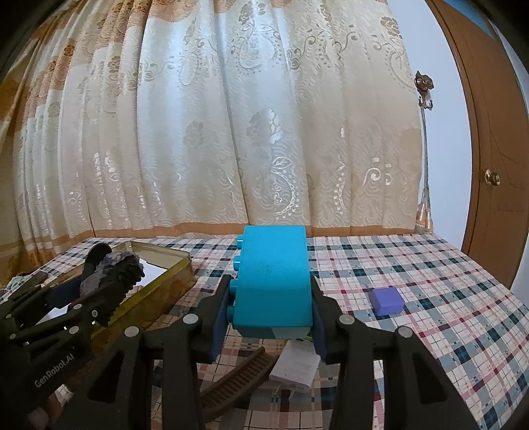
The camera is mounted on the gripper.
Operator: If an ultrasonic sensor beside the lens pinged both, which echo would return first: the purple block located at x=387, y=299 or the large cyan building brick located at x=273, y=281?
Robot: the large cyan building brick
Operator: Tracing a straight line with your finger from the brown comb toward the purple block located at x=387, y=299, do you move right or left?
Robot: right
Operator: Suppose a haze effect is added that grows stronger toward the bottom of the picture; which of the large cyan building brick located at x=273, y=281 or the brown comb looks hazier?
Robot: the brown comb
Operator: If this scene were split into depth-ordered layers for compositing, would the layer for the purple block located at x=387, y=299 sit below the layer for the large cyan building brick located at x=273, y=281?
Robot: yes
Operator: If a laser dot intended for the large cyan building brick located at x=273, y=281 fell on the purple block located at x=387, y=299, would the dot be off to the right or left of where it should be?
Robot: right
Operator: If this photo were flipped upside down, would the large cyan building brick located at x=273, y=281 appear below the brown comb?
Robot: yes
